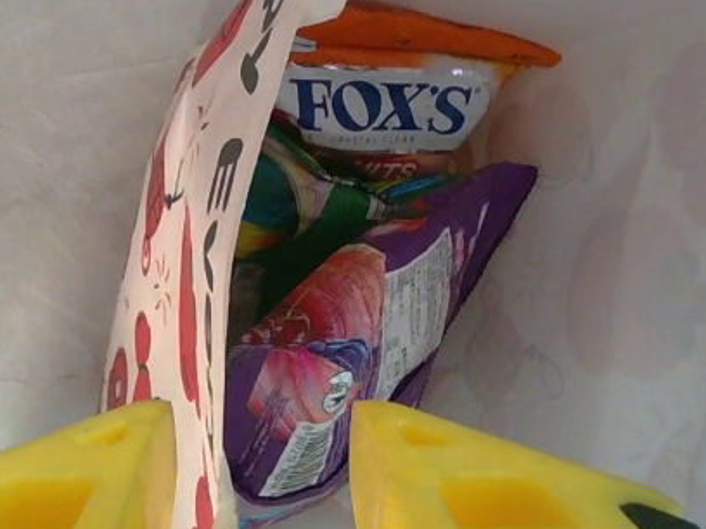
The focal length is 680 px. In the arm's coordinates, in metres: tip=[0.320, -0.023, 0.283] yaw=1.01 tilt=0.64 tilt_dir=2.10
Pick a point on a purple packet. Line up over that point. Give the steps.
Purple packet: at (381, 317)
Spot straight below the gripper: (88, 303)
Error right in the image ≈ 0.067 m
Error up in the image ≈ 0.007 m, after correcting for the viewing angle (in raw pixels, the point is below the landing spot)
Image right, in the arm's axes = (cos(yaw), sin(yaw)) = (cos(1.01), sin(1.01)) = (0.532, 0.847)
Image up, in the arm's axes = (-sin(yaw), cos(yaw)) = (-0.847, 0.532)
Move = error right · image right + error up · image up = 0.067 · (0.532, 0.847) + 0.007 · (-0.847, 0.532) = (0.030, 0.060) m
New position = tip + move = (0.320, -0.023) + (0.030, 0.060) = (0.350, 0.037) m
Distance to move = √(0.030² + 0.060²) = 0.067 m
Lined up already (within 0.02 m)? 0.067 ≥ 0.02, so no
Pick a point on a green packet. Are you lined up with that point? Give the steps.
Green packet: at (300, 204)
Spot straight below the gripper: (88, 303)
Error right in the image ≈ 0.064 m
Error up in the image ≈ 0.043 m
Image right, in the arm's axes = (cos(yaw), sin(yaw)) = (cos(1.01), sin(1.01)) = (0.532, 0.847)
Image up, in the arm's axes = (-sin(yaw), cos(yaw)) = (-0.847, 0.532)
Move = error right · image right + error up · image up = 0.064 · (0.532, 0.847) + 0.043 · (-0.847, 0.532) = (-0.002, 0.077) m
New position = tip + move = (0.320, -0.023) + (-0.002, 0.077) = (0.318, 0.054) m
Distance to move = √((-0.002)² + 0.077²) = 0.077 m
Lined up (within 0.02 m)? 0.077 ≥ 0.02, so no
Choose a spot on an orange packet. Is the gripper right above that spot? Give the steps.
Orange packet: at (416, 37)
Spot straight below the gripper: (88, 303)
Error right in the image ≈ 0.099 m
Error up in the image ≈ 0.102 m
Image right, in the arm's axes = (cos(yaw), sin(yaw)) = (cos(1.01), sin(1.01)) = (0.532, 0.847)
Image up, in the arm's axes = (-sin(yaw), cos(yaw)) = (-0.847, 0.532)
Move = error right · image right + error up · image up = 0.099 · (0.532, 0.847) + 0.102 · (-0.847, 0.532) = (-0.034, 0.138) m
New position = tip + move = (0.320, -0.023) + (-0.034, 0.138) = (0.286, 0.115) m
Distance to move = √((-0.034)² + 0.138²) = 0.142 m
Lined up (within 0.02 m)? 0.142 ≥ 0.02, so no
